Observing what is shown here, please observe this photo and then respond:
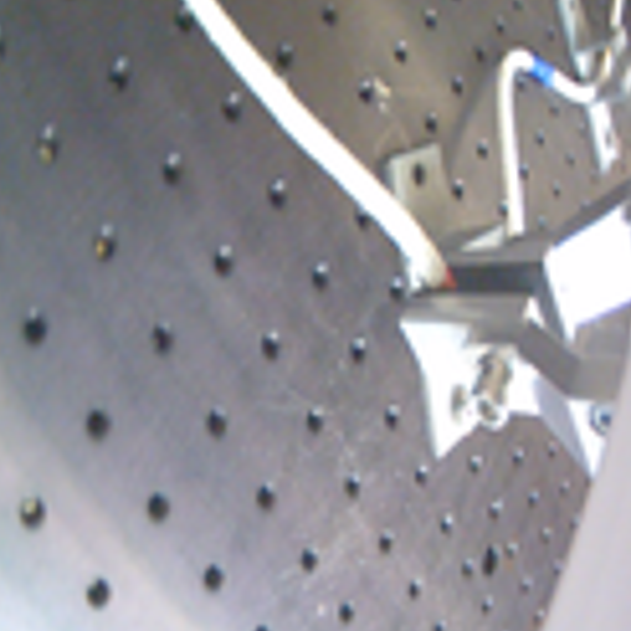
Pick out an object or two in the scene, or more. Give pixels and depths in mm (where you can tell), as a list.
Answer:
- black perforated board (171, 371): 141 mm
- cable (294, 120)
- thinner white wire (510, 89)

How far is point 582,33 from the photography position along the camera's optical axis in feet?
0.909

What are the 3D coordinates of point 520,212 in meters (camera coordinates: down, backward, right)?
(-0.035, -0.233, 0.092)

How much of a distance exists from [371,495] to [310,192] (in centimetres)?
7.9

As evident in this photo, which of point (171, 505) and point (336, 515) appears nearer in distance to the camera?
point (171, 505)

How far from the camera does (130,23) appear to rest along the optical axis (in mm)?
134

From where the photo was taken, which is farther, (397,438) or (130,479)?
(397,438)

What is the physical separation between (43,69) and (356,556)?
14.6 cm

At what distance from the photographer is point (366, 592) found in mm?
180

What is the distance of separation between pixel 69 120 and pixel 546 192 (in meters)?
0.217

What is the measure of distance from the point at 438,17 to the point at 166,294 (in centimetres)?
14.1

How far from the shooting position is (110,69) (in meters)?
0.131

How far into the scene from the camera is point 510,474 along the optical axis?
232 mm

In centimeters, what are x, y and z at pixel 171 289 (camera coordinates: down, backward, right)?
(-0.5, -14.1, -3.8)

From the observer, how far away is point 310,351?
0.167 m

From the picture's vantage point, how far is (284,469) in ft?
0.529

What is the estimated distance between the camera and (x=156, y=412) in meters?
0.138

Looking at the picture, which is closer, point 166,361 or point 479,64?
point 166,361
